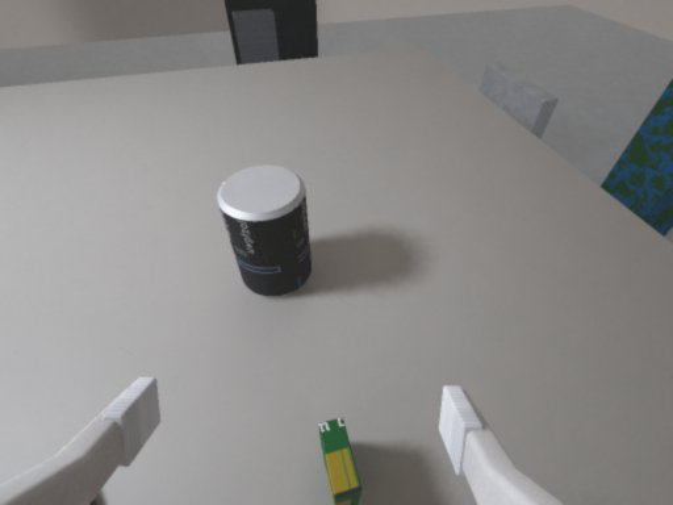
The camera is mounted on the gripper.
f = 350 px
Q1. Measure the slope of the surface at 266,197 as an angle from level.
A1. About 0 deg

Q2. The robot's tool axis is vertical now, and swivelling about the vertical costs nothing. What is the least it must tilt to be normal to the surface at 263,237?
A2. About 90 deg

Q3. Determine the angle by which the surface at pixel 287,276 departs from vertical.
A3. About 0 deg

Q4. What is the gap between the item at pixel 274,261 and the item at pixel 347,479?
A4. About 14.1 centimetres

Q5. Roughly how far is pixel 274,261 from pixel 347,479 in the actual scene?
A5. About 17.5 centimetres

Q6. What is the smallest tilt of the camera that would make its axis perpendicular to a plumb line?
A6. About 47 deg

